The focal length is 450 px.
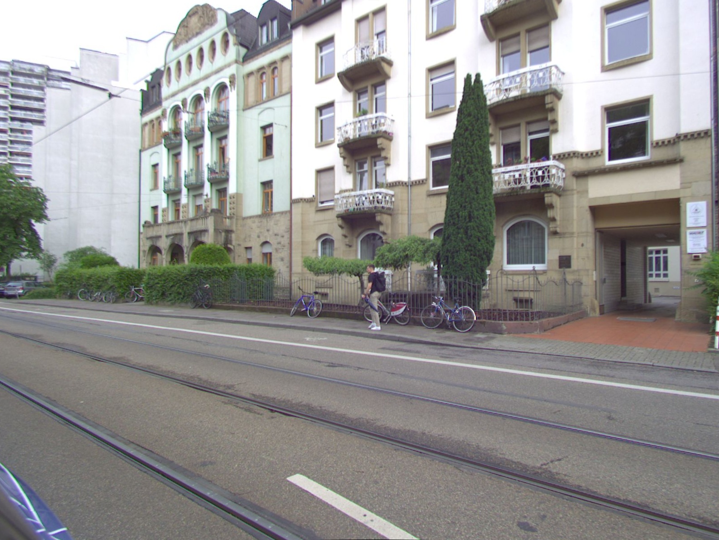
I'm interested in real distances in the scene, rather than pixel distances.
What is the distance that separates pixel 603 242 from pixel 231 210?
71.7 ft

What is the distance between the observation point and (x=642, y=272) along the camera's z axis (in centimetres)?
2518

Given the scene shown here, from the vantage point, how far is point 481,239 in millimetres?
12694

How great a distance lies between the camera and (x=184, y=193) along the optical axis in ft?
110

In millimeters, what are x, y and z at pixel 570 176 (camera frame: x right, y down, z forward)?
(7607, -3285, 15887)

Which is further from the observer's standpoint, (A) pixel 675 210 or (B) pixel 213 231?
(B) pixel 213 231

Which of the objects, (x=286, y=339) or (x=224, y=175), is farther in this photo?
(x=224, y=175)

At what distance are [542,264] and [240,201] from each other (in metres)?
19.9

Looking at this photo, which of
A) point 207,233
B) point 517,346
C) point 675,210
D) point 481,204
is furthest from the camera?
point 207,233

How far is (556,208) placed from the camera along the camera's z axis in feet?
52.0

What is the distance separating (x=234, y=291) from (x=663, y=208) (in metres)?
18.9

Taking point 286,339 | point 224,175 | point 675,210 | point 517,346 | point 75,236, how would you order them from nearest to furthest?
1. point 517,346
2. point 286,339
3. point 675,210
4. point 224,175
5. point 75,236

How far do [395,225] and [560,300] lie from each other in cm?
816

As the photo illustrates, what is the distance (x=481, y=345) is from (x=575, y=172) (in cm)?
890

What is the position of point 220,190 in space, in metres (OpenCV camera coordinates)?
(-9.37, -5.21, 30.72)

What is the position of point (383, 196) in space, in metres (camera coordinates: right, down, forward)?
(1.13, -3.30, 20.69)

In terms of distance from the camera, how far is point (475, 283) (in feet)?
42.2

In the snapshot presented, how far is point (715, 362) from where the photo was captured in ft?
26.6

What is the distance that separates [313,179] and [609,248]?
15322mm

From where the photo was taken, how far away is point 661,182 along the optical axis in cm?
1416

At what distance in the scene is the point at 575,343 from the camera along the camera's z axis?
10084 mm

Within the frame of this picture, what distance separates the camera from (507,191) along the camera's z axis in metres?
16.6

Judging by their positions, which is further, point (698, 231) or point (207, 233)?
point (207, 233)
